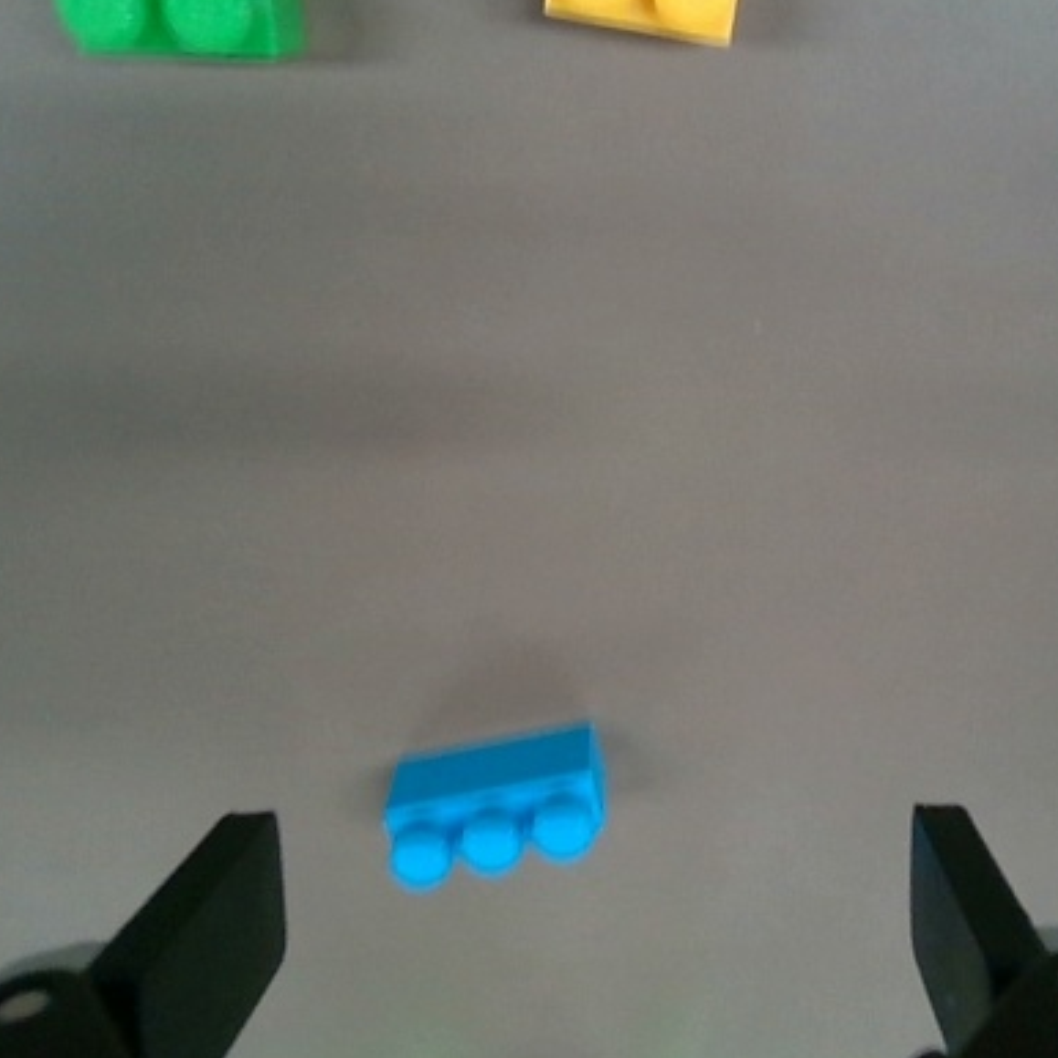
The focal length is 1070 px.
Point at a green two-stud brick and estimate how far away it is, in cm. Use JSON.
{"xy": [127, 4], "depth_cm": 32.3}
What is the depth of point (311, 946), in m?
0.546
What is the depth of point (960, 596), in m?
0.487
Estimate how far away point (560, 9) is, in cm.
34.1
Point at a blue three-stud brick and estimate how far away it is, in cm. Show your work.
Position in the image: (486, 798)
Edges: (388, 828), (604, 787)
Size in pixels = √((604 − 388)² + (828 − 787)²) = 220 px
Actual size ≈ 9.6 cm
Distance from the camera = focal length × actual size / size in pixels = 1070 × 9.6 / 220 = 46.7 cm
